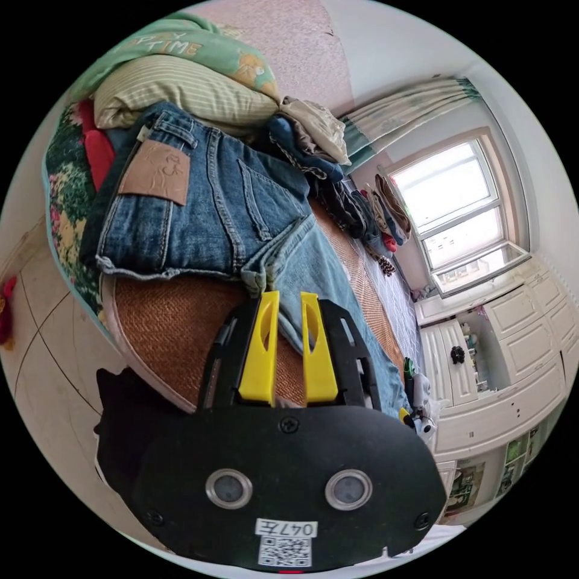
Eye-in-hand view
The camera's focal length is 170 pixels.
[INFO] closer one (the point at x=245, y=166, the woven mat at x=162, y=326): The woven mat at x=162, y=326.
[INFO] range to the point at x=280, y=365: 10 inches.
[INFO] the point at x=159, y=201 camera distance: 5 inches.
